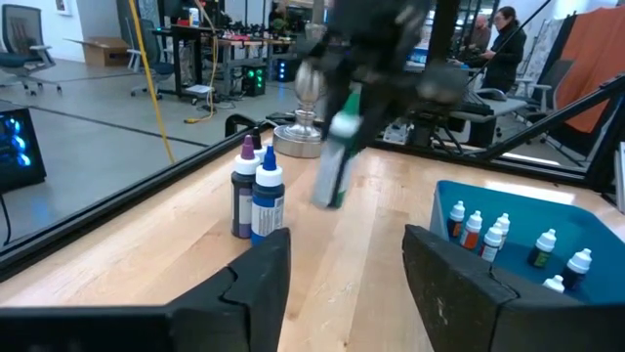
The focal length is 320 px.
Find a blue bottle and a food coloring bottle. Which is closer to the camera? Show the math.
Blue bottle: at (268, 190), depth ≈ 32.2 cm
Food coloring bottle: at (539, 255), depth ≈ 37.2 cm
Depths: 32.2 < 37.2
Closer to the camera: blue bottle
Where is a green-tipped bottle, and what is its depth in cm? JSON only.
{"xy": [337, 152], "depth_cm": 29.2}
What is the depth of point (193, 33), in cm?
352.6
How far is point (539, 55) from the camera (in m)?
4.530
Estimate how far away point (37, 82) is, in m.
3.654
